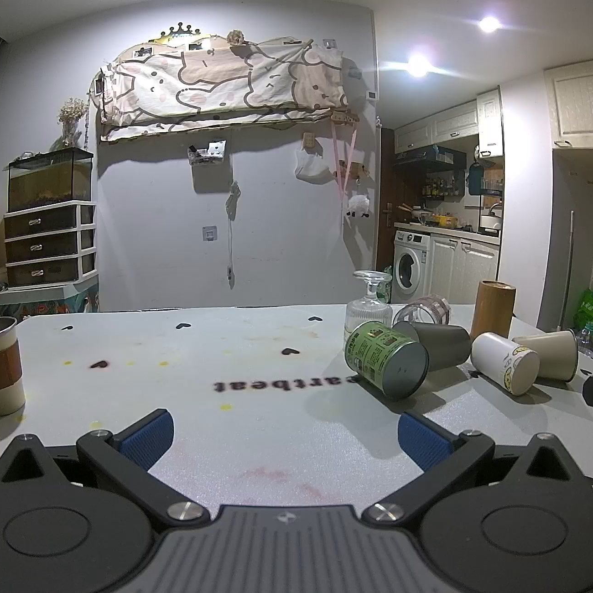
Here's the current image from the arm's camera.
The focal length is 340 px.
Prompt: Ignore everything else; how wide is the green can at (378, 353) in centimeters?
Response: 6.4

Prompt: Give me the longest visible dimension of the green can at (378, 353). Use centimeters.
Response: 10.2

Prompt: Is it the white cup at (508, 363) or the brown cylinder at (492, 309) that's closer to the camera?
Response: white cup

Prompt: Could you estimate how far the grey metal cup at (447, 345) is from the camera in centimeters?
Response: 40.7

